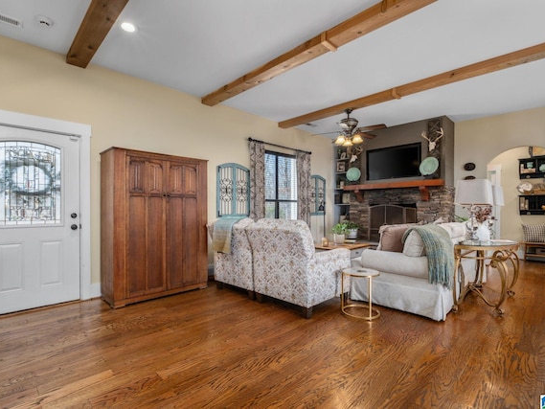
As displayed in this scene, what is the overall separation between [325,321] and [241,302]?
1.10 meters

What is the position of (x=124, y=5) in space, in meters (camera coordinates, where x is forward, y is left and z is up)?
(2.51, 1.27, 1.71)

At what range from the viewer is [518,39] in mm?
3207

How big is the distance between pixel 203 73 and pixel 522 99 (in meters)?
5.21

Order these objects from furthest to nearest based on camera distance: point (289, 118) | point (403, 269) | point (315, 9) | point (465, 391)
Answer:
point (289, 118) → point (403, 269) → point (315, 9) → point (465, 391)

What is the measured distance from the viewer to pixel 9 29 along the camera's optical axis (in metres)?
3.03

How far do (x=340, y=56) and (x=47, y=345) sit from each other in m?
4.23

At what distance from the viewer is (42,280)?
3386 millimetres

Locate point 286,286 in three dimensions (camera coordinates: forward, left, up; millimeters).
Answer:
(3230, -157, -904)

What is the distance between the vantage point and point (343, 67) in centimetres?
388

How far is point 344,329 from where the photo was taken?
2777mm

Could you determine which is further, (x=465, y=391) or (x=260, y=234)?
(x=260, y=234)

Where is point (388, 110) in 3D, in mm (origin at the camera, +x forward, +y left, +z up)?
(5566, -2182, 1767)

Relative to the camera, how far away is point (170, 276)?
384 centimetres

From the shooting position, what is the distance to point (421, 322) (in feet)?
9.68

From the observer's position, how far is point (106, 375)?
80.0 inches

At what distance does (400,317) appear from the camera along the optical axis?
10.1 feet

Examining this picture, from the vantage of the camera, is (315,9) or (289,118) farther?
(289,118)

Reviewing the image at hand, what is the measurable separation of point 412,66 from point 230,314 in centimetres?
380

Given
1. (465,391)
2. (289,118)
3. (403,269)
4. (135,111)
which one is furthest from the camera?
(289,118)

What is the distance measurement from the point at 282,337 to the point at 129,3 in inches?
130

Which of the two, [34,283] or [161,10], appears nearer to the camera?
[161,10]

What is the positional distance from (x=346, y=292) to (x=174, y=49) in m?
3.58
